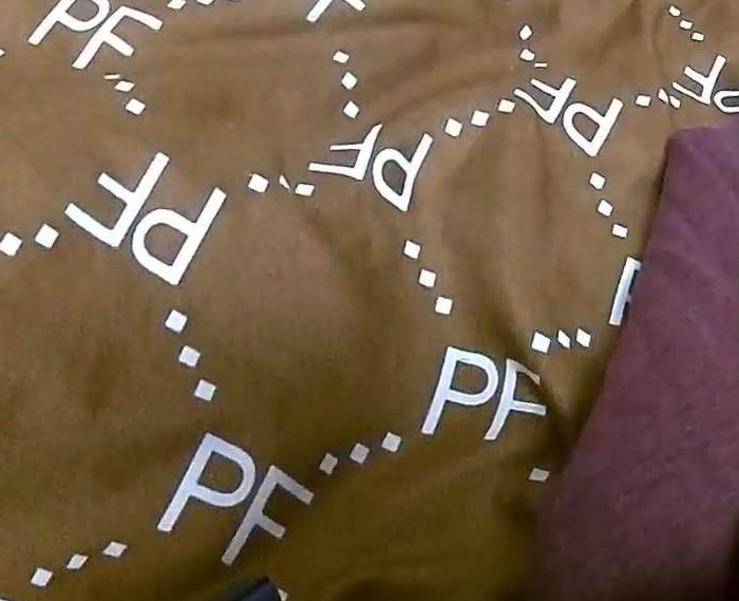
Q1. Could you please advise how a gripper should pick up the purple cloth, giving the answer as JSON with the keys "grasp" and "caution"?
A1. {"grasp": "Pinch a fold or the free edge of the cloth and lift it gently", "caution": "Avoid catching the fabric underneath along with it"}

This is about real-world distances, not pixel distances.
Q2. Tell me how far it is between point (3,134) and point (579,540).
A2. around 17 centimeters

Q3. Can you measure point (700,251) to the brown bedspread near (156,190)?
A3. around 15 centimeters

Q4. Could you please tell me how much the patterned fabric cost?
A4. Its price can't be told from the photo.

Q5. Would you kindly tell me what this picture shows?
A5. A brown fabric printed with white "PF" letters and lines of small white squares, with a plain purple cloth lying over its right side and a bit of something dark at the bottom edge.

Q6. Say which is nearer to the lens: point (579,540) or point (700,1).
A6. point (579,540)

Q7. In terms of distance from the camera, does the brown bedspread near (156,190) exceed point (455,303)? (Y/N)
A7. N

